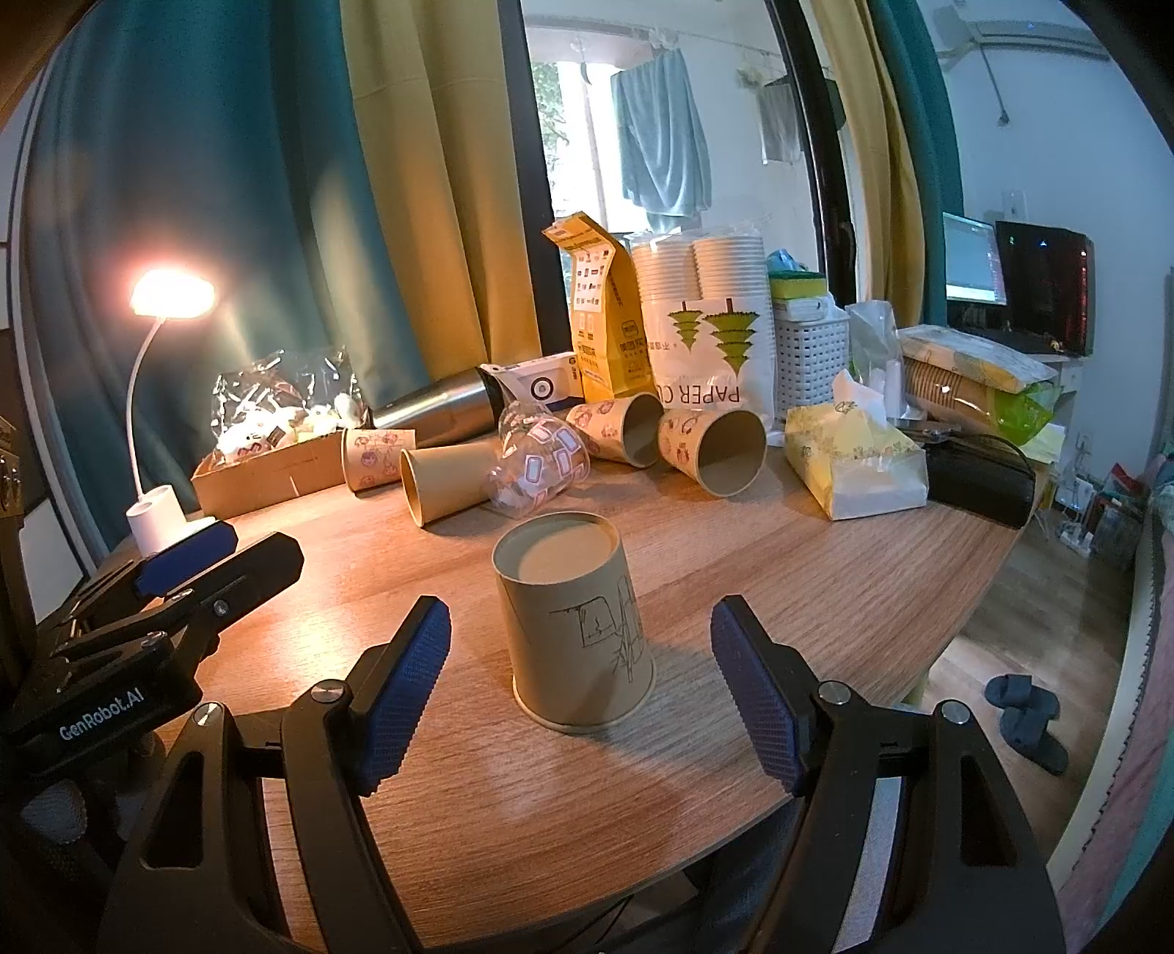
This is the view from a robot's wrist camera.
- Starting at the yellow box @ (609, 343) in the picture, would you move down or up to reach the brown paper cup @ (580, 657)?
= down
- In terms of width, is the brown paper cup smaller than 0.9 inches? (Y/N)
= N.
- To reach the brown paper cup, which is stationary, would the yellow box @ (609, 343) move closer to the camera or farther from the camera?
= closer
